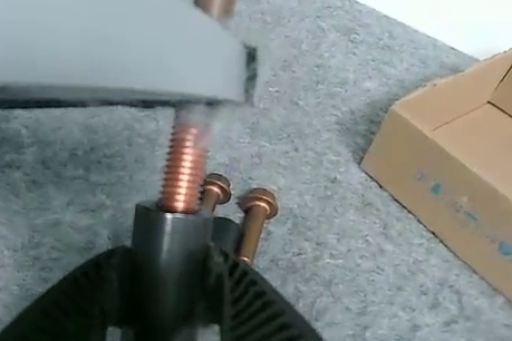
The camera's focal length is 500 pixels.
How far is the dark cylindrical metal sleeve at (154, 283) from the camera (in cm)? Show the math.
Real size ~ 1.9 cm
Endpoints: (121, 279), (202, 289)
Size in the image = sqrt((202 - 121)**2 + (289 - 279)**2) = 82 px
Distance from the camera = focal length * real size / size in the image = 500 * 1.9 / 82 = 11.6 cm
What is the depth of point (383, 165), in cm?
29.7
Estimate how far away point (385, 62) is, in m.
0.402
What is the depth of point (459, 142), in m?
0.341
